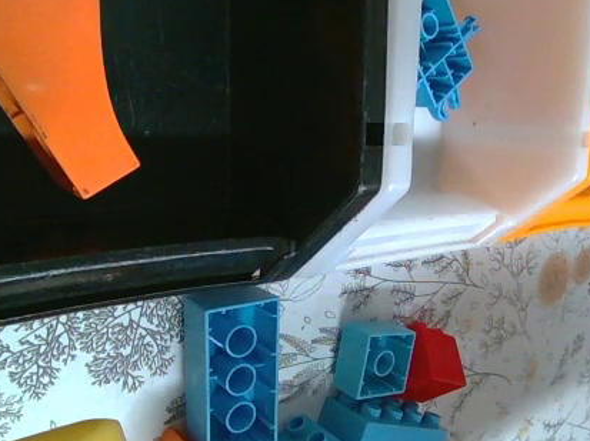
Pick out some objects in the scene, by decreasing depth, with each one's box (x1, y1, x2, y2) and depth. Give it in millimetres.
red toy brick: [399, 323, 466, 402], 284 mm
blue toy brick: [334, 323, 416, 400], 263 mm

